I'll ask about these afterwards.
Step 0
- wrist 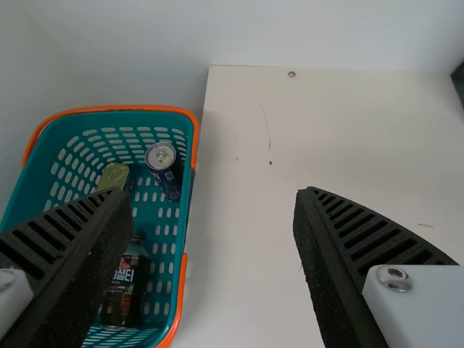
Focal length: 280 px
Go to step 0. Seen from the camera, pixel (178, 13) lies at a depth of 49 cm.
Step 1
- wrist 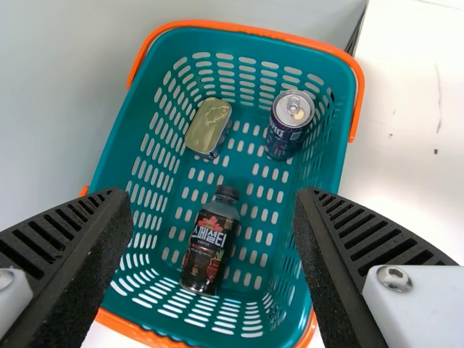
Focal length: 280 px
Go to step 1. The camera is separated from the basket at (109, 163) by 31 cm.
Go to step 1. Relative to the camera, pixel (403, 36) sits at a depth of 40 cm.
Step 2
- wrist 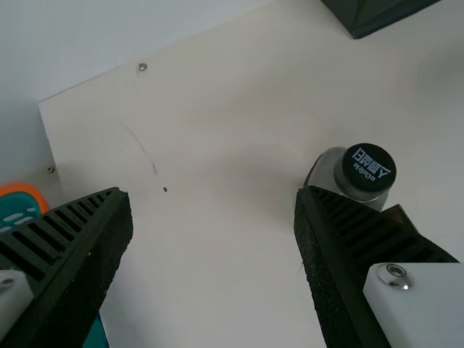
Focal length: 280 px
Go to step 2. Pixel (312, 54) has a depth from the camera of 43 cm.
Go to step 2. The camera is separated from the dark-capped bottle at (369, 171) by 20 cm.
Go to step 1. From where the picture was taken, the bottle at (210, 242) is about 41 cm away.
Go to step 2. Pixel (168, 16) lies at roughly 41 cm from the camera.
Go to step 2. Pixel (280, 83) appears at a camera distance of 42 cm.
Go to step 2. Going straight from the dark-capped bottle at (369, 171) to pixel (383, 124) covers 23 cm.
